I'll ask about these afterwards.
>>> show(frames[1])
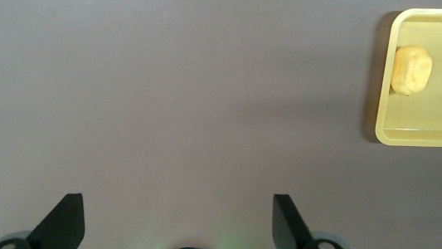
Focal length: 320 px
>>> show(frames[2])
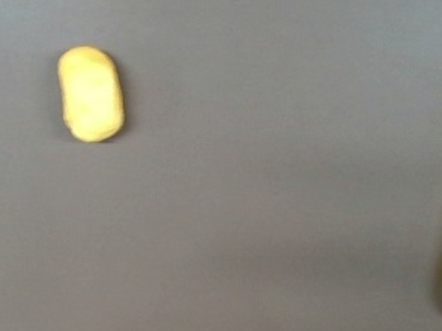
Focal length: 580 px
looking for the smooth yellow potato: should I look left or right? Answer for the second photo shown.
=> left
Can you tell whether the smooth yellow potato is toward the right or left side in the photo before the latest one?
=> right
